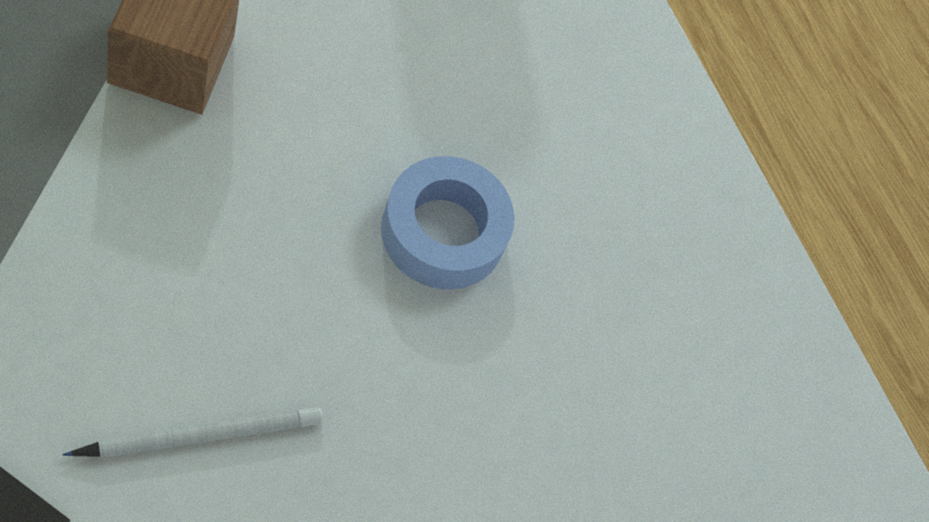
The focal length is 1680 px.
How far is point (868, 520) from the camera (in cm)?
71.2
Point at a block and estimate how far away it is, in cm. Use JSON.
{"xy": [170, 48], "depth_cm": 69.5}
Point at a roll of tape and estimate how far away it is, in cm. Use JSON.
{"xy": [462, 191], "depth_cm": 72.9}
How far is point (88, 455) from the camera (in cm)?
65.3
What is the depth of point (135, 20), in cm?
69.7
